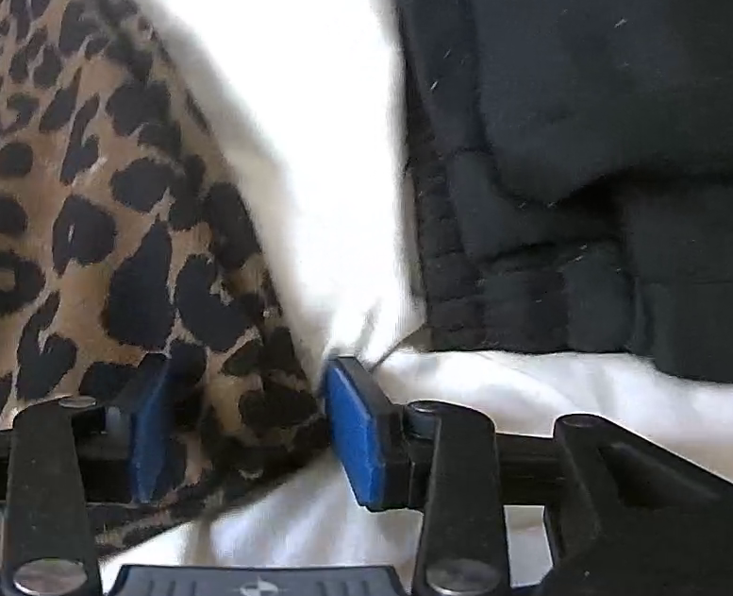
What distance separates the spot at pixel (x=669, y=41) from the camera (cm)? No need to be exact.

13

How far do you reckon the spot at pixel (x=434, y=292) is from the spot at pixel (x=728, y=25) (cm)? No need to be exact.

9

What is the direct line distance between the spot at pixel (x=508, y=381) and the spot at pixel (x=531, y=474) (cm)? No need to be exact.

6

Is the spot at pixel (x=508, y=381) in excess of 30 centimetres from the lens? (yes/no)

No.

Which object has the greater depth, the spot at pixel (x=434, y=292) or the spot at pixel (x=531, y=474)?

spot at pixel (x=434, y=292)

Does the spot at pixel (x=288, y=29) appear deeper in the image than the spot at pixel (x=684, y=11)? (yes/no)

Yes.

